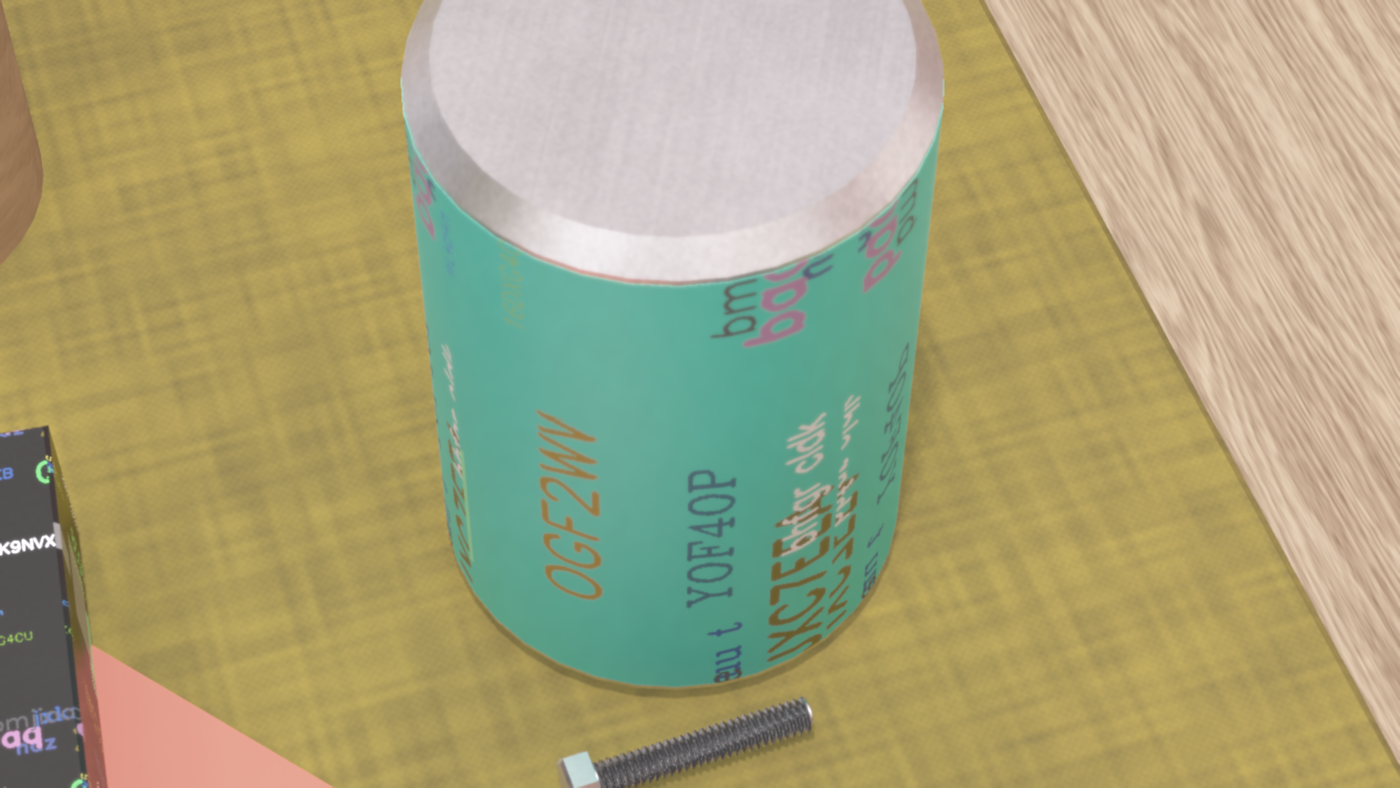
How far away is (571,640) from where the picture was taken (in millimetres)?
454

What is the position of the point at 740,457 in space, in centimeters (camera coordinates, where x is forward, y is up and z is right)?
(41.1, -0.9, 0.6)

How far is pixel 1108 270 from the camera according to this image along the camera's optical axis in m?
0.516

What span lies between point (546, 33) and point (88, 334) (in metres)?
0.142

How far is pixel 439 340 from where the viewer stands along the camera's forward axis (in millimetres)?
422

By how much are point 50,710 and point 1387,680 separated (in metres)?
0.860

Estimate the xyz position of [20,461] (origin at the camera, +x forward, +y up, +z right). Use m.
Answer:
(0.450, -0.010, -0.104)

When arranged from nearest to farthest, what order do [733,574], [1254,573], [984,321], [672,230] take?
1. [672,230]
2. [733,574]
3. [1254,573]
4. [984,321]

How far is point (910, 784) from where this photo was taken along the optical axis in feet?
1.491

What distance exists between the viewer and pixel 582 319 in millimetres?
387

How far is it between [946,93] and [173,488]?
0.160m

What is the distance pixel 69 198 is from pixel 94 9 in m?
0.047

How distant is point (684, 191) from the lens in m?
0.381

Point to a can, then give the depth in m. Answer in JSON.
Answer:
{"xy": [672, 314], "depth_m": 0.383}

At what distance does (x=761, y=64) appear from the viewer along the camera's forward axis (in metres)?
0.395

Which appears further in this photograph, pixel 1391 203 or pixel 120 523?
pixel 1391 203

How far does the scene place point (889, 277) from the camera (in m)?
0.401

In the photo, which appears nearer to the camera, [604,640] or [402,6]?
[604,640]
